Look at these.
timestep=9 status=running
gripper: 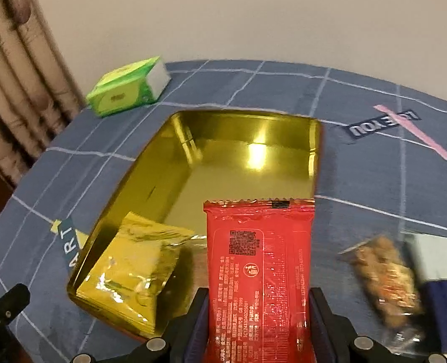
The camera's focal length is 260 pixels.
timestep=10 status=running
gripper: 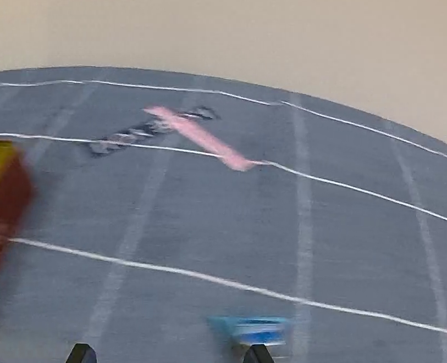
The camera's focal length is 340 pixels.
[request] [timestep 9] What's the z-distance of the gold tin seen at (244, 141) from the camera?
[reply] I'd say 31.0 cm.
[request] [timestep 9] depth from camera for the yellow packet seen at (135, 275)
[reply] 17.7 cm, roughly.
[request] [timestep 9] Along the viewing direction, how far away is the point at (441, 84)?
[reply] Maybe 31.2 cm.
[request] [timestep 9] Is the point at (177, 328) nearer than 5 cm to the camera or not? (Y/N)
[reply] N
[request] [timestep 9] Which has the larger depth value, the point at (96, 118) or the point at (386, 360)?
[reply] The point at (96, 118) is deeper.
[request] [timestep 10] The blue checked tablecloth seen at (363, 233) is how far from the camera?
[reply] The depth is 26.3 cm.
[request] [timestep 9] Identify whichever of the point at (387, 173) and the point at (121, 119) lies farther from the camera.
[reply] The point at (121, 119) is further away.
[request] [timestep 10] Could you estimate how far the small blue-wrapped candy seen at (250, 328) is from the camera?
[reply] It's 17.6 cm away.
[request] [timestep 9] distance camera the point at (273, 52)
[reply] 45.7 cm.
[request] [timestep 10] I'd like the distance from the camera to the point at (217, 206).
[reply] It's roughly 26.4 cm from the lens.
